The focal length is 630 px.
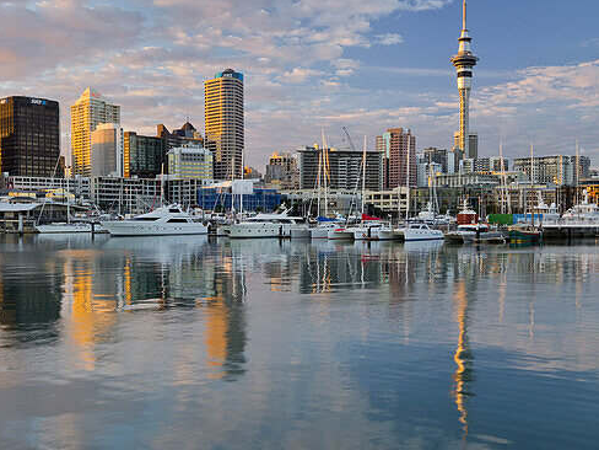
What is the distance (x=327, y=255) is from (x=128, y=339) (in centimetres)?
4680

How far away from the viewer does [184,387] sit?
45.2 ft

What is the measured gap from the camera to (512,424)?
37.3 ft

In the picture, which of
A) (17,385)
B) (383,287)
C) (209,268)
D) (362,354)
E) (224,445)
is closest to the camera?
(224,445)

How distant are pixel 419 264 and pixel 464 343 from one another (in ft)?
108

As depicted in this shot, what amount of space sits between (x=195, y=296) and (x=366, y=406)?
61.5 ft

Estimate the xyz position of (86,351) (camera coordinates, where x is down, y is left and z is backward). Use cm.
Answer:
(352, 594, -1757)

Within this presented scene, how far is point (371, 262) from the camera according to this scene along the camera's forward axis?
5406 cm

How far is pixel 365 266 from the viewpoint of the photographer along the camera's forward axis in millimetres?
49937

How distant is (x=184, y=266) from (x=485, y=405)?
132 feet

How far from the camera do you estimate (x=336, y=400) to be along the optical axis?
42.4 feet

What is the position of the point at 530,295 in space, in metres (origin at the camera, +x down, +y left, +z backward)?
(3.41, -11.13, -30.29)

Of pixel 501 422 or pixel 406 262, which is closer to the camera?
pixel 501 422

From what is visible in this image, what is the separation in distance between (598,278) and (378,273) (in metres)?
13.8

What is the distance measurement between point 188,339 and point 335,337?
4532 millimetres

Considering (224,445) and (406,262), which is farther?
(406,262)

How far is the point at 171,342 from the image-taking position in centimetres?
1880

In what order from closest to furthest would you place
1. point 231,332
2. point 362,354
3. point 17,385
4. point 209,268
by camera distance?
point 17,385 → point 362,354 → point 231,332 → point 209,268

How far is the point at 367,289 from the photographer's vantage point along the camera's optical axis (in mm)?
33247

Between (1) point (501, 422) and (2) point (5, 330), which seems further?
(2) point (5, 330)

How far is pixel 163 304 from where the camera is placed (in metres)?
27.5

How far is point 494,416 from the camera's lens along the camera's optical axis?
11.9 m

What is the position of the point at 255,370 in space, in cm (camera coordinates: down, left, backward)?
(356, 106, -1539)
